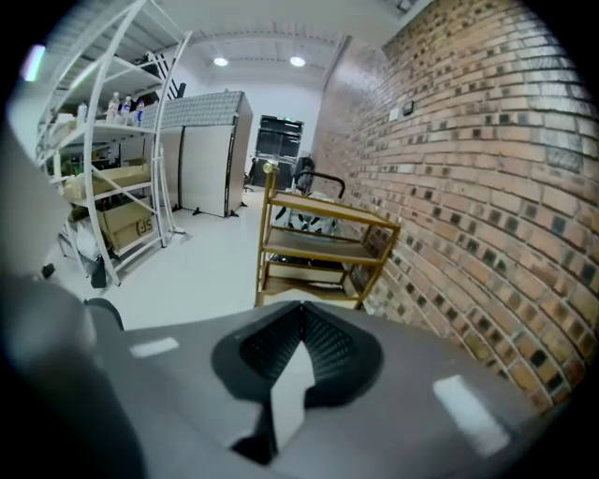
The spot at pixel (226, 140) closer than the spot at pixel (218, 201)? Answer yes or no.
yes
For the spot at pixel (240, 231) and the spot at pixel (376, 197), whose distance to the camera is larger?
spot at pixel (240, 231)
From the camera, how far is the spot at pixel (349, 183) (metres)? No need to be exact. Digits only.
1.4
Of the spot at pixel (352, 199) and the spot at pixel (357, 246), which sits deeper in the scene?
spot at pixel (352, 199)
